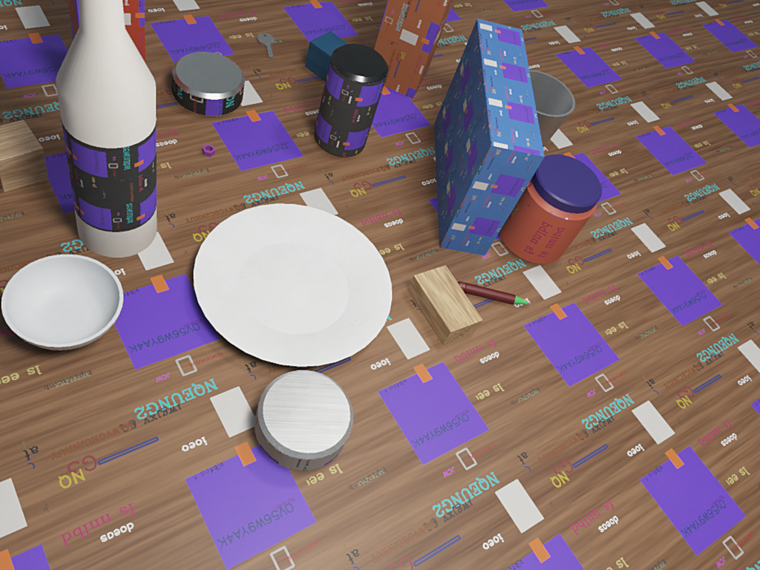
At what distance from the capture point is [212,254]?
70.4cm

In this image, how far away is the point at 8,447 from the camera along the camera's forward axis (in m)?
0.56

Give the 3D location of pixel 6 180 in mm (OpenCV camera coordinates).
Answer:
(-373, -104, 693)

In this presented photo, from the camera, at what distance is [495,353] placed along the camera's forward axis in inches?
29.10

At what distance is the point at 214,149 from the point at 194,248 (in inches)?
5.57

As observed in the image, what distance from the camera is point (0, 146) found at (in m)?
0.68

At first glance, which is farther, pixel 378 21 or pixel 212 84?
pixel 378 21

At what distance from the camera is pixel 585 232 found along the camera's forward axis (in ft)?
2.91

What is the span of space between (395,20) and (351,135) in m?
0.18

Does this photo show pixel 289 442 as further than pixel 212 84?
No

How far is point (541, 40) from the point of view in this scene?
1130 mm

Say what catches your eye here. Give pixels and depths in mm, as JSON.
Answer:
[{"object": "block", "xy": [444, 304], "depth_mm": 727}]

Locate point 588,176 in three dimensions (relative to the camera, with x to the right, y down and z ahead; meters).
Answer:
(0.235, -0.123, 0.782)

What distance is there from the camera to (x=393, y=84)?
950mm

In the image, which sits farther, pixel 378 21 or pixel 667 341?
pixel 378 21

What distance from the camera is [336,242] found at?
0.76 m

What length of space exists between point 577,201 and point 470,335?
18.7 cm

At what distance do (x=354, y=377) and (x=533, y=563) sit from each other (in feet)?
0.77
